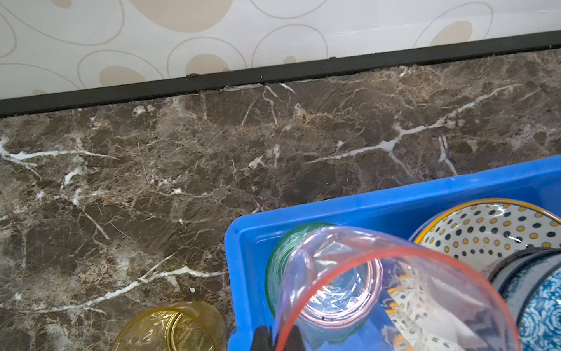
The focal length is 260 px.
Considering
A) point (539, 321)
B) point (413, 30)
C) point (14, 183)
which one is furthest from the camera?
point (413, 30)

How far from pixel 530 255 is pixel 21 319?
472 mm

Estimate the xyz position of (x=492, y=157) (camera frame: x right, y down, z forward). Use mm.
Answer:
(254, -19, 322)

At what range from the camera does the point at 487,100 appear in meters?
0.34

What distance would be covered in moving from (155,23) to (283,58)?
0.513 feet

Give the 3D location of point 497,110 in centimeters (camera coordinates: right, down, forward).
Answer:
(27.0, -7.4, 33.8)

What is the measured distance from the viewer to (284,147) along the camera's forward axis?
12.56 inches

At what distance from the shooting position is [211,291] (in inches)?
10.88

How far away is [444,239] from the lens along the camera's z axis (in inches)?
10.09

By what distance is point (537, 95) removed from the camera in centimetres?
34.4

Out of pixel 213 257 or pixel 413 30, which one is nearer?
pixel 213 257

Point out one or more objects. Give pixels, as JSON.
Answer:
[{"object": "pink tumbler", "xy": [410, 284]}]

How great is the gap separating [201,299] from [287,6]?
1.031 ft

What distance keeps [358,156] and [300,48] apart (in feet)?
0.51

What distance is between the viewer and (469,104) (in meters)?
0.34

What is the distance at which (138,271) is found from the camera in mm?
279

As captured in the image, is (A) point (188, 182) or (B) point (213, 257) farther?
(A) point (188, 182)

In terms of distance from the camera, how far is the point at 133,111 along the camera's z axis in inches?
12.81
